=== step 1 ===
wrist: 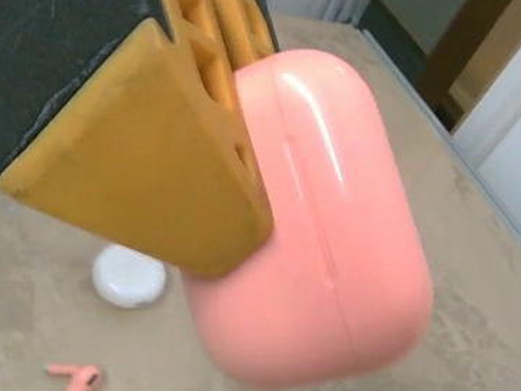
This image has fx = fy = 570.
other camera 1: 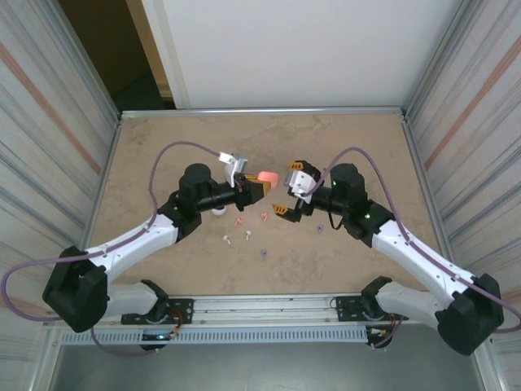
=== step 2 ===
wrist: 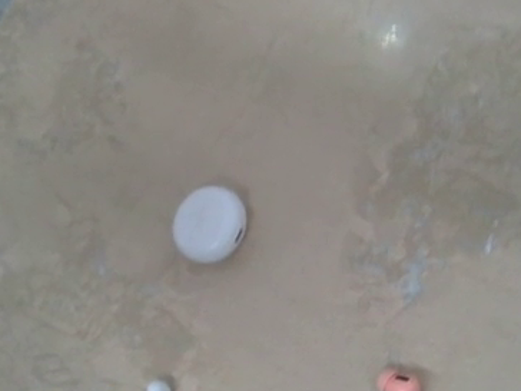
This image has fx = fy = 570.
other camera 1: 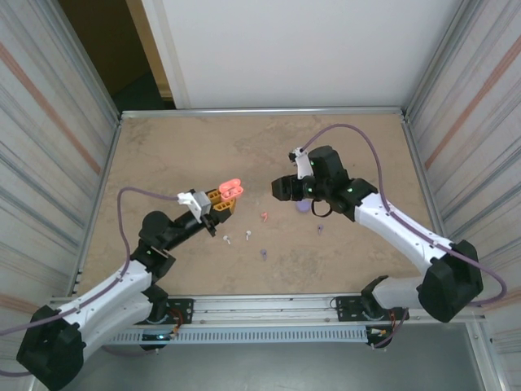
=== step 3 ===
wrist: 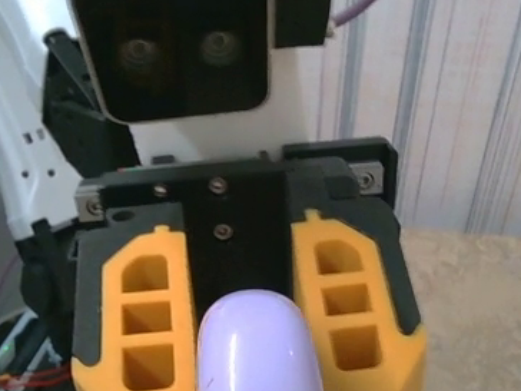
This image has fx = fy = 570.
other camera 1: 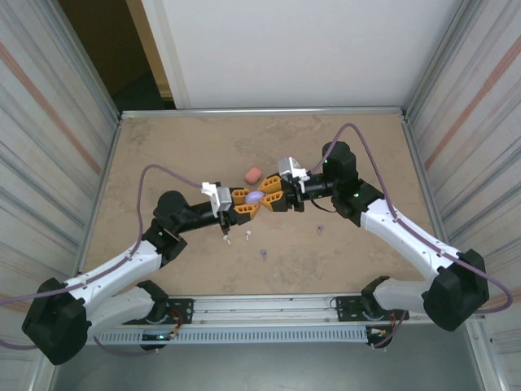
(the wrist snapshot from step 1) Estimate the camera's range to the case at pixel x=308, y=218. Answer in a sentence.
I'd estimate 3.7 inches.
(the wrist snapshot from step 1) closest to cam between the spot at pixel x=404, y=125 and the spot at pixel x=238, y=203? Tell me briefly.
The spot at pixel x=238, y=203, it seems.
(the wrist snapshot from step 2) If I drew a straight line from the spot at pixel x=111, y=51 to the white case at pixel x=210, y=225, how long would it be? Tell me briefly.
Straight line: 9.1 inches.
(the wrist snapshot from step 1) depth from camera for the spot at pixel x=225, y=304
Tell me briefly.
Depth: 3.9 inches.
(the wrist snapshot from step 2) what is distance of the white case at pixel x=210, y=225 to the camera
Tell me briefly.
Looks like 13.6 inches.
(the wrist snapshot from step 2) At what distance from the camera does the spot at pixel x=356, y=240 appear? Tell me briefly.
Maybe 12.5 inches.
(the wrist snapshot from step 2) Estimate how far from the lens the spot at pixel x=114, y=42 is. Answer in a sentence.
Its depth is about 19.7 inches.
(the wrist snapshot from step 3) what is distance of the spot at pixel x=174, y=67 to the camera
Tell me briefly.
Estimated at 5.1 inches.
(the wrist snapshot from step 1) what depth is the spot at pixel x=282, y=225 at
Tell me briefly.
Close to 3.7 inches.
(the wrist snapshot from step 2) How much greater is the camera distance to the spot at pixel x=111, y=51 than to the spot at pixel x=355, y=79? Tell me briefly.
Just about 5.4 inches.
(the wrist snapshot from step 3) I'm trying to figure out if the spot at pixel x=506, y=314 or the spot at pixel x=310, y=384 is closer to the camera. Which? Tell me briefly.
The spot at pixel x=310, y=384, I think.
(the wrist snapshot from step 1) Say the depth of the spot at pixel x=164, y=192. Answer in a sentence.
It's roughly 3.4 inches from the lens.
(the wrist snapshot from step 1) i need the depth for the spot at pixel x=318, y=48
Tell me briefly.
Approximately 29.6 inches.
